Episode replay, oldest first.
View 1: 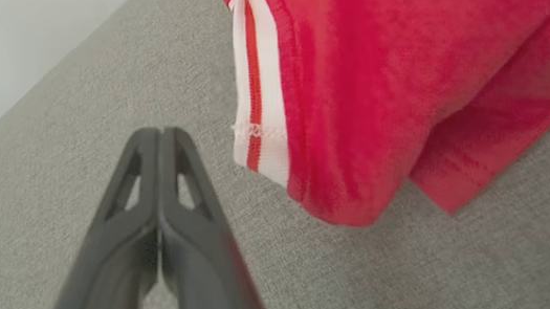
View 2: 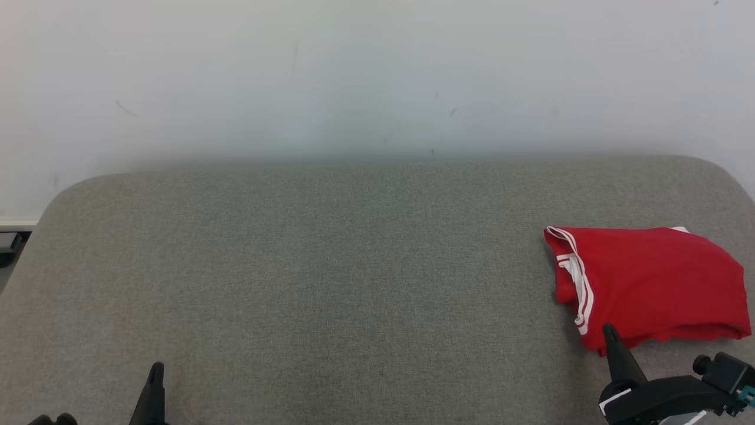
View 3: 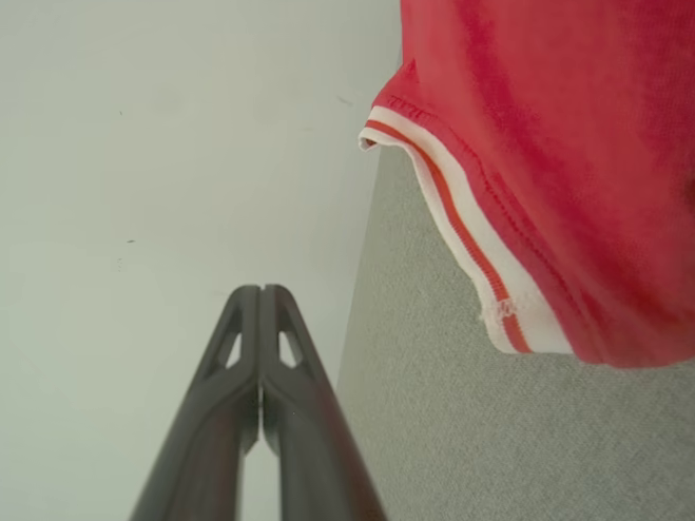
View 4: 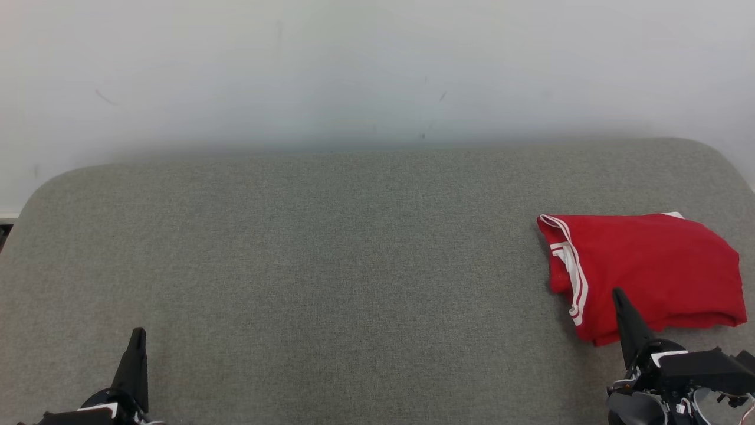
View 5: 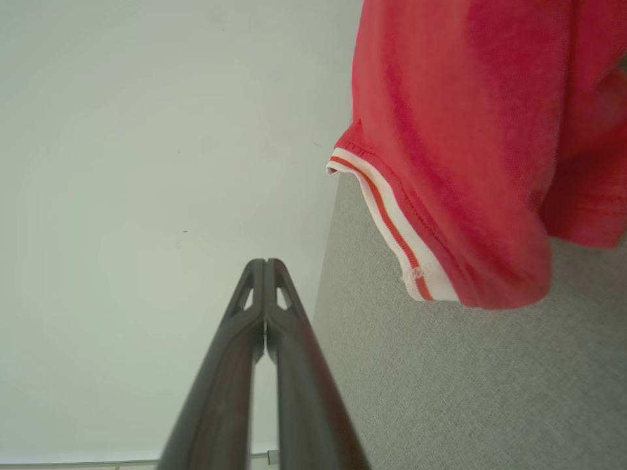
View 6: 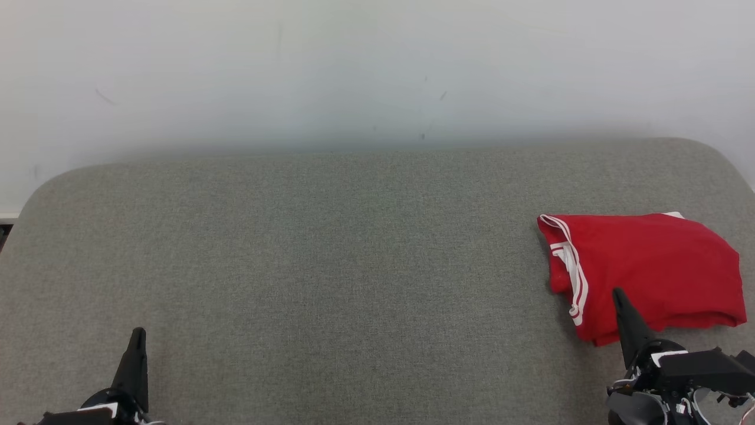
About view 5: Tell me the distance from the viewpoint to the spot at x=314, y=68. Around 48.9 centimetres.
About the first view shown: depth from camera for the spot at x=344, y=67 That's 14.8 centimetres.
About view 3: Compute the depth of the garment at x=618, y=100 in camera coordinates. 9.8 centimetres or so.
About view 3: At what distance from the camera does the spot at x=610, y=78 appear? The camera is 9.7 centimetres from the spot at x=610, y=78.
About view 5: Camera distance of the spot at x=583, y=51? It's 8.0 centimetres away.
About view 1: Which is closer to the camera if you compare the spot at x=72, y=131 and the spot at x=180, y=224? The spot at x=180, y=224 is nearer the lens.
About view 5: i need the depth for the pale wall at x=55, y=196 Maybe 50.3 centimetres.
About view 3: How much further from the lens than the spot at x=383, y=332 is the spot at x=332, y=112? The spot at x=332, y=112 sits 18.3 centimetres further back.
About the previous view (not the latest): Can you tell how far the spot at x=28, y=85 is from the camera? Somewhere near 41.4 centimetres.
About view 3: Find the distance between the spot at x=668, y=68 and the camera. I'd say 9.0 centimetres.
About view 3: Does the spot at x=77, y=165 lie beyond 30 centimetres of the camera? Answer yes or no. Yes
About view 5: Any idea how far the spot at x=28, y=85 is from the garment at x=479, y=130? Somewhere around 59.7 centimetres.
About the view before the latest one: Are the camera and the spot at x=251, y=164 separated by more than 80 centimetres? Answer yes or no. No
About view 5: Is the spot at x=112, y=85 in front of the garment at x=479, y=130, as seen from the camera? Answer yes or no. No
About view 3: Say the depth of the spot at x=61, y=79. 47.8 centimetres or so.
